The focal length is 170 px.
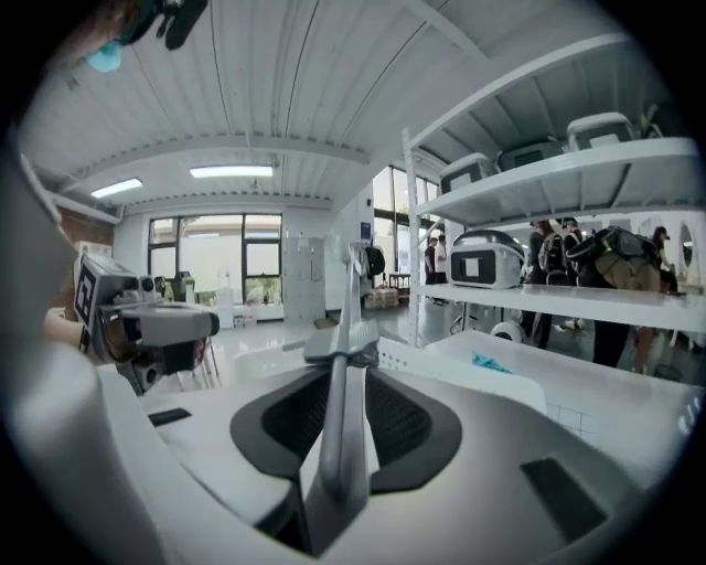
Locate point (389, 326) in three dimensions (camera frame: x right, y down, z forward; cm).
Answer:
(59.8, 69.8, 257.7)

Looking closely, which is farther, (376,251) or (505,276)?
(376,251)

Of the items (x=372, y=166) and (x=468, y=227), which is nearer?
(x=468, y=227)

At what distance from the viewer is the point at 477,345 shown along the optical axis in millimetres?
758

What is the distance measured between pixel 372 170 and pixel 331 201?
1.653 meters

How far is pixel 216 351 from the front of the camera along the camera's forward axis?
77.69 inches

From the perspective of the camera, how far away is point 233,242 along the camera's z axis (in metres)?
3.140

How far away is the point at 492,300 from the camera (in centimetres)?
46.5

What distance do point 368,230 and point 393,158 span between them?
2.134 m

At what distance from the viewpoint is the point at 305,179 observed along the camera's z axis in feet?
8.765

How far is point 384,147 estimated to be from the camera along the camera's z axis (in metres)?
1.765

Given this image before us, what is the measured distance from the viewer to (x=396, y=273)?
13.592ft

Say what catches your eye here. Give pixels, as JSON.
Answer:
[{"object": "hanger", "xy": [355, 289]}]

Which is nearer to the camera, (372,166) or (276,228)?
(372,166)

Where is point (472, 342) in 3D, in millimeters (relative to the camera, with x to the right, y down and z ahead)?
(689, 345, 802)

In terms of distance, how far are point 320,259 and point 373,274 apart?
1166 millimetres

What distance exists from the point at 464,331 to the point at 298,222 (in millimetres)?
3564

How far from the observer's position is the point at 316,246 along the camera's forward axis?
3307 mm
